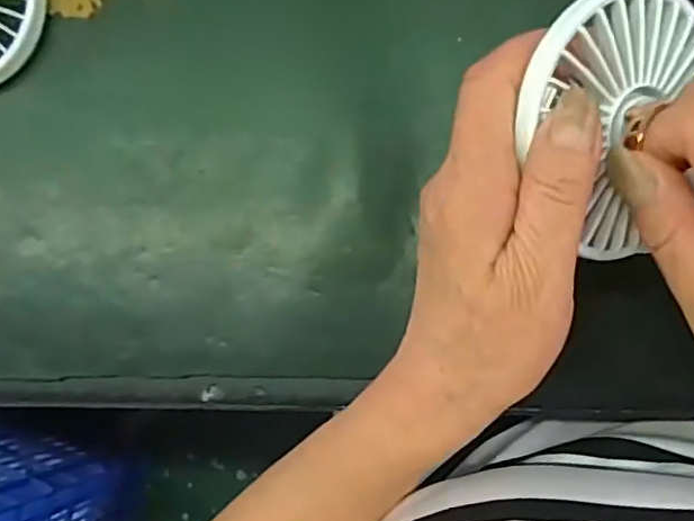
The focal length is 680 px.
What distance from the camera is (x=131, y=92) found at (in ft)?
1.149

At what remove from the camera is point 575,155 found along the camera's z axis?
200mm

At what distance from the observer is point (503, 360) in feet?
0.680

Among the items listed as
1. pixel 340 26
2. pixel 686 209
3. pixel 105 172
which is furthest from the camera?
pixel 105 172

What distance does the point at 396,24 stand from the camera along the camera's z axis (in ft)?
1.020

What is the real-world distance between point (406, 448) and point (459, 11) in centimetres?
19.5

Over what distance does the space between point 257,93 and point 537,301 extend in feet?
0.603

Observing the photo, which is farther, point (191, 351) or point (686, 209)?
point (191, 351)

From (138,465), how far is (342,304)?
2.895ft

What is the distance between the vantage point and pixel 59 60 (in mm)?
362

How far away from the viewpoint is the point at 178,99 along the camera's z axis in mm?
341

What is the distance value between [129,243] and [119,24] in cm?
10.3

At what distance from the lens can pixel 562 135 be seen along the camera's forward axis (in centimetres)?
20.3

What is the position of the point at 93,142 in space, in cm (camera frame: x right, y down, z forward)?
(-12.0, -5.3, 35.3)

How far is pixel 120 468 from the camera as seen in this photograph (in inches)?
41.69

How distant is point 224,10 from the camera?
0.336 m

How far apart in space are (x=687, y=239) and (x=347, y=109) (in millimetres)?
166

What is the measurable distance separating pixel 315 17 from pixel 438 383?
182 mm

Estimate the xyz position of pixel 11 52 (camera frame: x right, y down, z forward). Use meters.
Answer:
(-0.155, -0.094, 0.355)

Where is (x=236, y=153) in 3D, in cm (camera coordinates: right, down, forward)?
(-4.9, -4.6, 33.1)

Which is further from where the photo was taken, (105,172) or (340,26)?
(105,172)

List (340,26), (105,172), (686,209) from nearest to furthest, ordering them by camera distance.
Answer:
(686,209) → (340,26) → (105,172)

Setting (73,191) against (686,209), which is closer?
(686,209)
